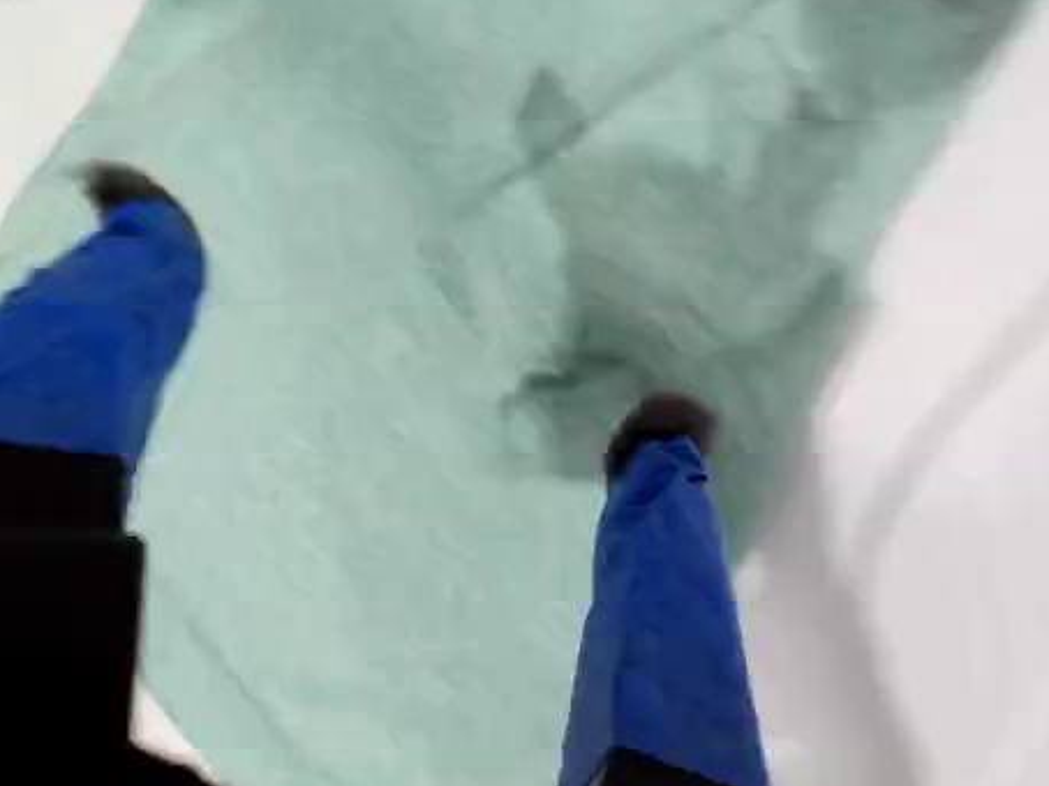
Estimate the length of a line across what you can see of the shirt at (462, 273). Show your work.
Physical size ≈ 28.3 cm
Edge pixels: (116, 60), (777, 468)
Apparent size = √((777 − 116)² + (468 − 60)²) = 777 px
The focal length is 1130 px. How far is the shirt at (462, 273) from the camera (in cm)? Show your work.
Depth = focal length × physical size / apparent size = 1130 × 28.3 / 777 = 41.2 cm
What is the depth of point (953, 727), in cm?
35.6
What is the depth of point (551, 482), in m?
0.387
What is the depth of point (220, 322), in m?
0.420
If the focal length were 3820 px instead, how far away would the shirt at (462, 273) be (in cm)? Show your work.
Depth = focal length × physical size / apparent size = 3820 × 28.3 / 777 = 139.1 cm
